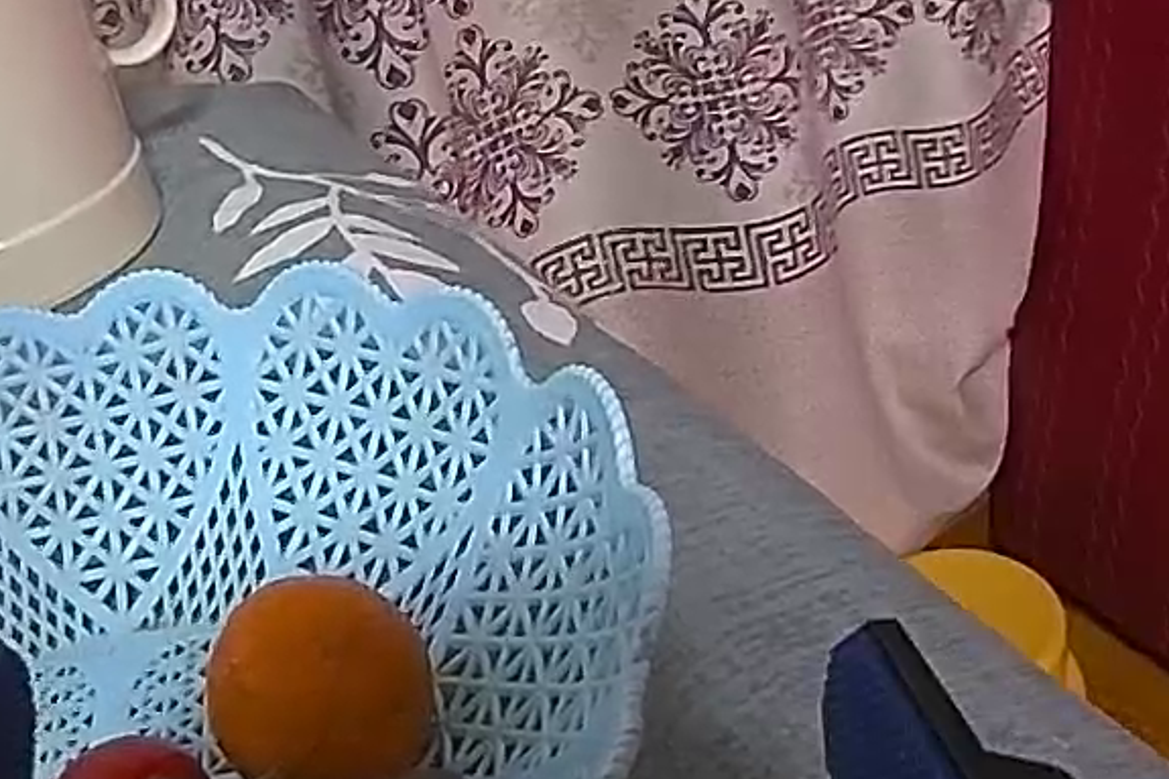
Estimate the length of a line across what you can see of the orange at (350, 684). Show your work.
Actual size: about 3.7 cm
Endpoints: (206, 684), (432, 684)
Apparent size = 432 - 206 = 226 px
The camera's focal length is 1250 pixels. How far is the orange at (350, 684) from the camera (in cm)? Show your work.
Distance from the camera = focal length * actual size / apparent size = 1250 * 3.7 / 226 = 20.5 cm
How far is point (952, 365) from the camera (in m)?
0.997
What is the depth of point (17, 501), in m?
0.274
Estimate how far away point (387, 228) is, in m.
0.396
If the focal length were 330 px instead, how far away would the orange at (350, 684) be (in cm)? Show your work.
Distance from the camera = focal length * actual size / apparent size = 330 * 3.7 / 226 = 5.4 cm
